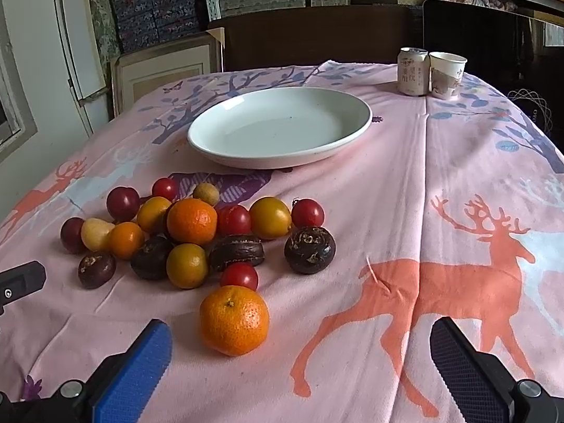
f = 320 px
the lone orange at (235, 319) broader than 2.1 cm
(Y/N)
Y.
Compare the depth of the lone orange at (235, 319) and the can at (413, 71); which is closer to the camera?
The lone orange.
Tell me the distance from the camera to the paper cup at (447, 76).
49.7 cm.
